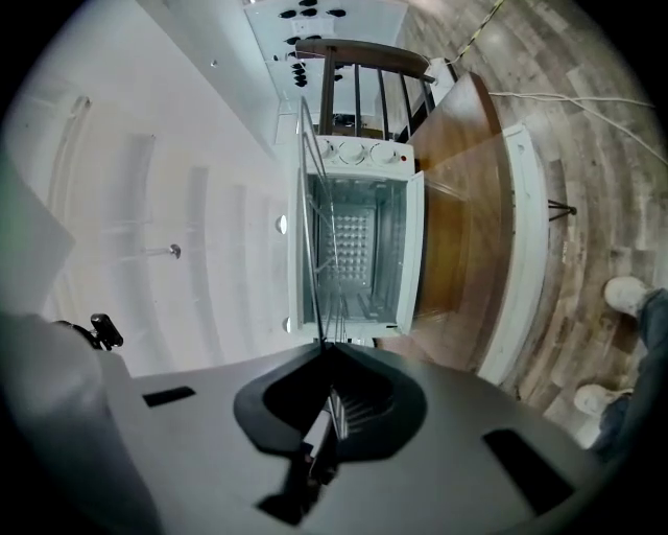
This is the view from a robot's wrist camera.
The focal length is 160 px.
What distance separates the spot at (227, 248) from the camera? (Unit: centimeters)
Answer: 365.0 centimeters
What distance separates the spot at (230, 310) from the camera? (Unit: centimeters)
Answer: 379.6 centimeters
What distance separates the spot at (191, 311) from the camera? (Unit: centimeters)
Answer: 254.7 centimeters
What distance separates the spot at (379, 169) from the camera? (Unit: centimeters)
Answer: 27.8 centimeters
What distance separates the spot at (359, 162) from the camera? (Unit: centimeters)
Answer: 27.2 centimeters
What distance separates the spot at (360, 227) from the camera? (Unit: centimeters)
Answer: 52.4 centimeters
